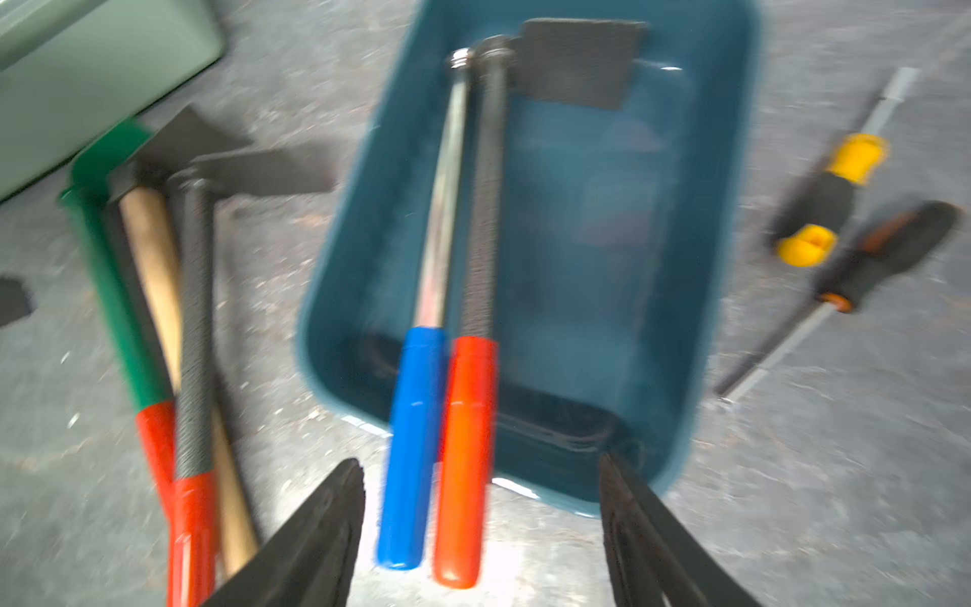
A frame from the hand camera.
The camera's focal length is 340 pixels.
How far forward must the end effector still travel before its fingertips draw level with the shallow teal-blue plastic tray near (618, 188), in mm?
236 mm
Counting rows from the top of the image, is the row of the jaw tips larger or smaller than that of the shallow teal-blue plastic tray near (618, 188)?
larger
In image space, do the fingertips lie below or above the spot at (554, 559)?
above
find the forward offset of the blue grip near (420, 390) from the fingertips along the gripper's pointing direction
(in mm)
85 mm
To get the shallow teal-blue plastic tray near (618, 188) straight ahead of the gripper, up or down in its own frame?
up
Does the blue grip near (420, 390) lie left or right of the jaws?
left
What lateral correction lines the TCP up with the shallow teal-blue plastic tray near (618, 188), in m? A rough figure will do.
0.12 m to the right
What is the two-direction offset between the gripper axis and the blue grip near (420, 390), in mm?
34 mm to the left and 41 mm down
